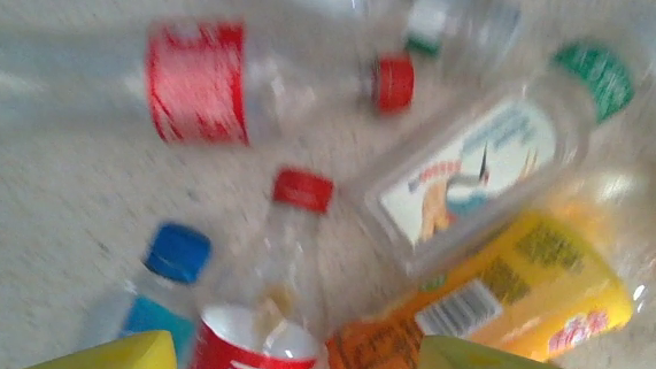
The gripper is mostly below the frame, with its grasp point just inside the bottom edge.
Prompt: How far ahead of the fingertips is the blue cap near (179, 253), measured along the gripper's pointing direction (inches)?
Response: 4.6 inches.

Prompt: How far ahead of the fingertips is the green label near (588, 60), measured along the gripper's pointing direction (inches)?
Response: 5.3 inches.

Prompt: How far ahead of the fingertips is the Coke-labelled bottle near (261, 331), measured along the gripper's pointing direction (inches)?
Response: 3.8 inches.

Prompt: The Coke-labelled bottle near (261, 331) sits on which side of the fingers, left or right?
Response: Left.

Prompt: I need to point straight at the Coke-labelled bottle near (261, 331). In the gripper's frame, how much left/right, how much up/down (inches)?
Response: 0.6 inches to the left and 3.4 inches down.

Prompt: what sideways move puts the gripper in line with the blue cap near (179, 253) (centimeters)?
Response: 5.8 centimeters to the left.

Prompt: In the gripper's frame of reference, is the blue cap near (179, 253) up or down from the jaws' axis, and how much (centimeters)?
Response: 5.7 centimeters down.

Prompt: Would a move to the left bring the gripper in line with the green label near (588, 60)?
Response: No.

